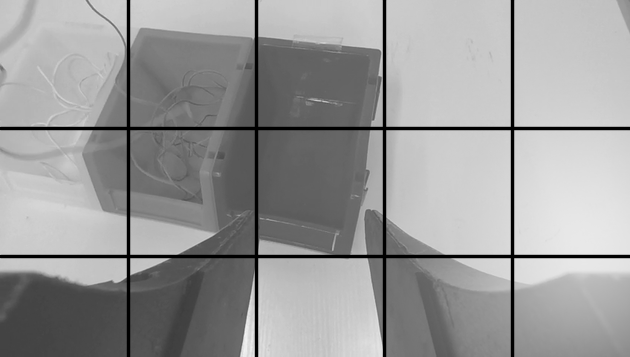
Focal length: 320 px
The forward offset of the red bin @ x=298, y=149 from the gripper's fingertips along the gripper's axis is 15.9 cm.
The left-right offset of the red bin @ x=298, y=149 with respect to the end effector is 1.5 cm to the left.
